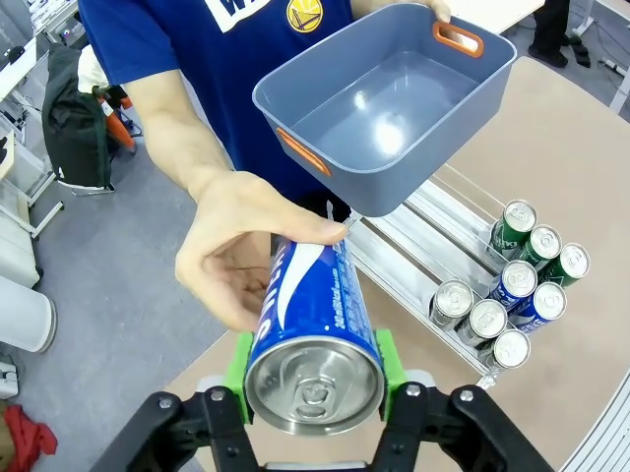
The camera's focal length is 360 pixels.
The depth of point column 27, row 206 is 2186mm.
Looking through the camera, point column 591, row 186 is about 567mm away.
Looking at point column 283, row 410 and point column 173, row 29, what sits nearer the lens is point column 283, row 410.
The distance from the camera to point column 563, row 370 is 459mm.
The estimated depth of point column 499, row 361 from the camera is 391mm.
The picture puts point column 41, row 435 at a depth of 1413mm.
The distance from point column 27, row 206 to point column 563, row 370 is 3284mm.
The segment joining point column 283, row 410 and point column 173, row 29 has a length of 483mm.
